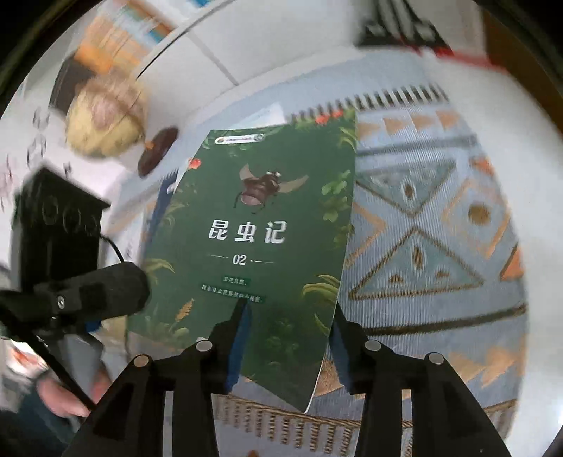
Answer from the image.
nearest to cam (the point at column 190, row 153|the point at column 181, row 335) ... The point at column 181, row 335.
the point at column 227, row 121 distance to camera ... 29.5 cm.
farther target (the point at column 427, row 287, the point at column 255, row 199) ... The point at column 255, row 199.
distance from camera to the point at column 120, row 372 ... 22.4 cm.
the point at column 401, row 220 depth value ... 13.1 cm.
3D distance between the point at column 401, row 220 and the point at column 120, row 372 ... 40.9 cm.
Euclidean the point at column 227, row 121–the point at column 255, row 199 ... 21.5 cm.
